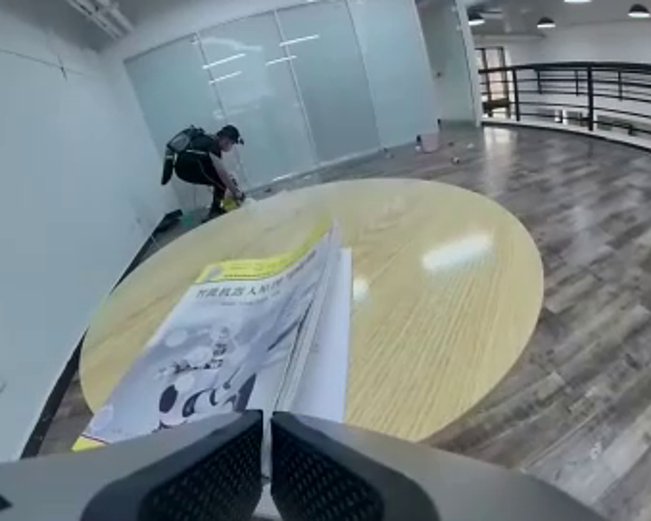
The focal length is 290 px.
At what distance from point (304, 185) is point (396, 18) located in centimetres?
310.4

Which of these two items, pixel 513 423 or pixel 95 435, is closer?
pixel 95 435

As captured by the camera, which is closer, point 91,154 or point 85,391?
point 85,391

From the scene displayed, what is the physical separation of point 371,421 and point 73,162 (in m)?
2.858

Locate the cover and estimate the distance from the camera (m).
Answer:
(221, 337), 0.228 m

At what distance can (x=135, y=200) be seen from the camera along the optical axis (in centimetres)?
293.8

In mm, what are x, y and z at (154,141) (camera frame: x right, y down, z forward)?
(-2354, -1742, 3509)

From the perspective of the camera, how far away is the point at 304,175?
426.3 cm

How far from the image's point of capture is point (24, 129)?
4.117ft

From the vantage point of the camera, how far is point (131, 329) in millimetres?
289

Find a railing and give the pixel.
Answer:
(644,95)

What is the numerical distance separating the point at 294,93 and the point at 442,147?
2.201 m

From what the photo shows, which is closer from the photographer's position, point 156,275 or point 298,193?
point 156,275

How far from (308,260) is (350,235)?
94mm

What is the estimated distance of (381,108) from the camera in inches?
170.38

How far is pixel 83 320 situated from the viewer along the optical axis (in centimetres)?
151.4

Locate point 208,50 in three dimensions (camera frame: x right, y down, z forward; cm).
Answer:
(-146.4, -288.9, 327.0)

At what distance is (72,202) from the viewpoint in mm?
1712

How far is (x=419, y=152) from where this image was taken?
3.900m
